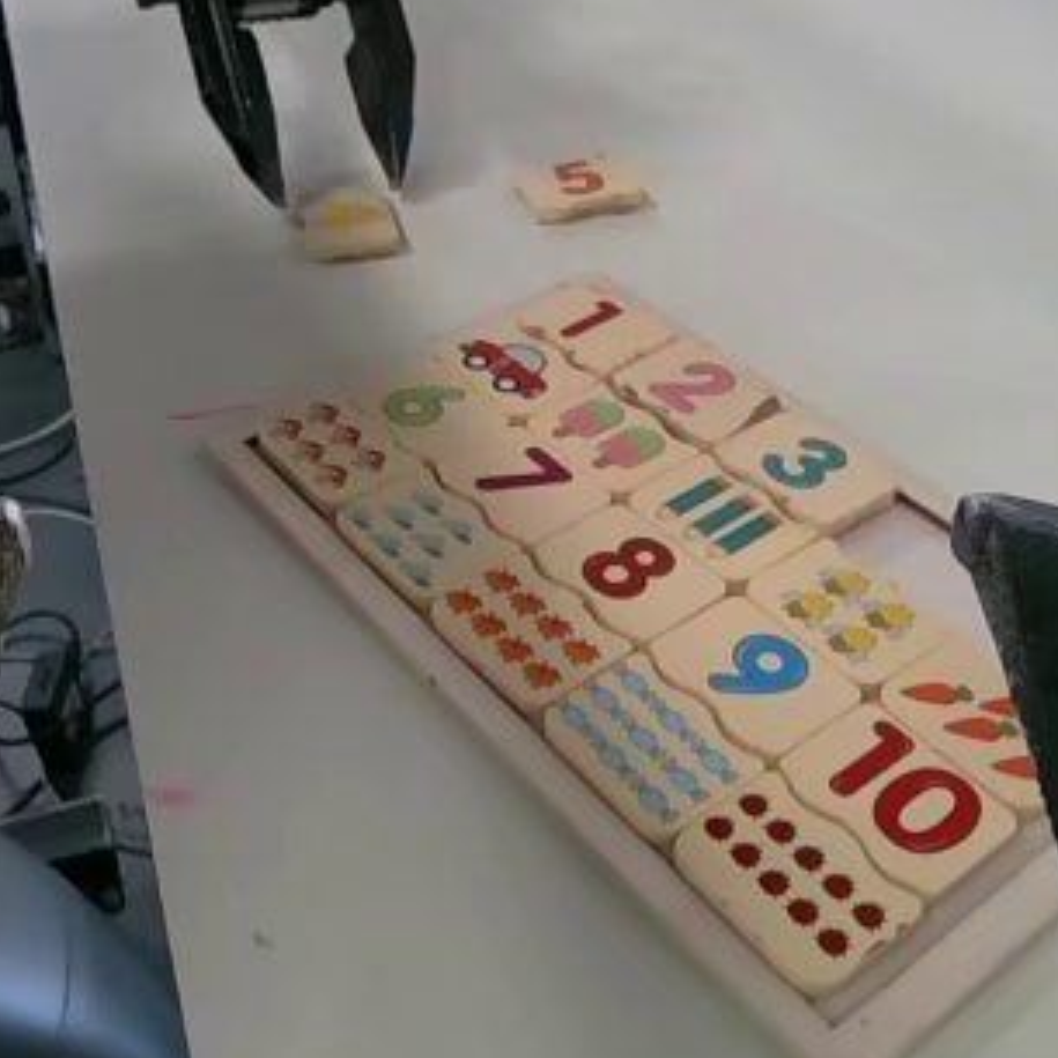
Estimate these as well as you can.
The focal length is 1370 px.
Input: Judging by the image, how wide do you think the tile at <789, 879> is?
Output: 1.4 inches
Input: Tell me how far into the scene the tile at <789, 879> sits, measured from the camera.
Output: 9.3 inches
